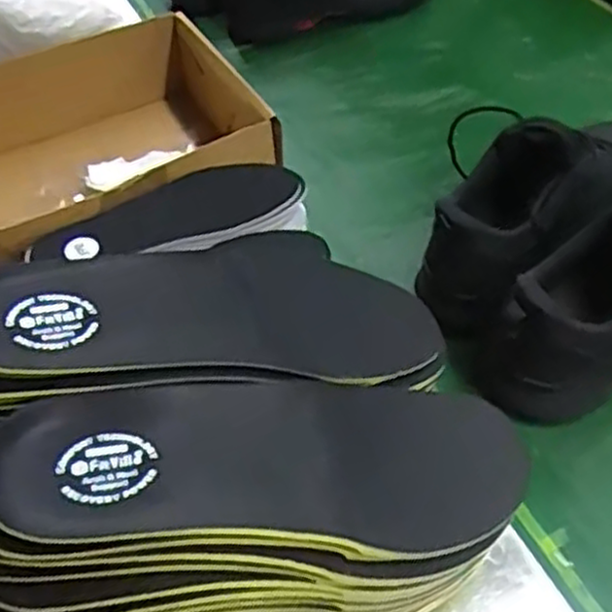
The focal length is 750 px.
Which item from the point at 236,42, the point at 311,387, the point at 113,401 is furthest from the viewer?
the point at 236,42

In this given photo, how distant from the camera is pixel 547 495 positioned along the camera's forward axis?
0.55 m

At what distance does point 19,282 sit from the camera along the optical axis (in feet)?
1.30

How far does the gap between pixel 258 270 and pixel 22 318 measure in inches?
5.86

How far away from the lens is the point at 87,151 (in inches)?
30.83

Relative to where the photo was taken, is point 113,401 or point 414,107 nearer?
point 113,401

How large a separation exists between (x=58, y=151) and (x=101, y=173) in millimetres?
78

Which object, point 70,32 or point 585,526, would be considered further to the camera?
point 70,32

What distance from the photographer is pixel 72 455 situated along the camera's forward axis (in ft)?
1.17

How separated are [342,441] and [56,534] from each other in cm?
14.3

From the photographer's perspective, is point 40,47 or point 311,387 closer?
point 311,387

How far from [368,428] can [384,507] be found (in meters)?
0.05

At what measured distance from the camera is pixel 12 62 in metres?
0.73

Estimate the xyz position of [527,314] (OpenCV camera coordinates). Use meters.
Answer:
(0.149, 0.005, 0.507)

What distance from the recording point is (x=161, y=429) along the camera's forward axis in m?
0.37

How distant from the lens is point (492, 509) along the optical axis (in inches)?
16.01

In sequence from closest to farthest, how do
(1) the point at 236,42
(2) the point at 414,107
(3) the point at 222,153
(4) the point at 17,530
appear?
(4) the point at 17,530 < (3) the point at 222,153 < (2) the point at 414,107 < (1) the point at 236,42

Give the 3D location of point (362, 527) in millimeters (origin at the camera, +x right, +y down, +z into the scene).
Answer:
(27, 103, 367)

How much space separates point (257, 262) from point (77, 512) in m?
0.20

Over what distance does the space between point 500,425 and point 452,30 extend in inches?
23.65

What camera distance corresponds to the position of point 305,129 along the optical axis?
2.690ft

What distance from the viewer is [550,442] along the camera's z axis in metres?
0.57

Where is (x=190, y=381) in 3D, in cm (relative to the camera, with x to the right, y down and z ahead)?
(-5.8, 3.7, 39.0)
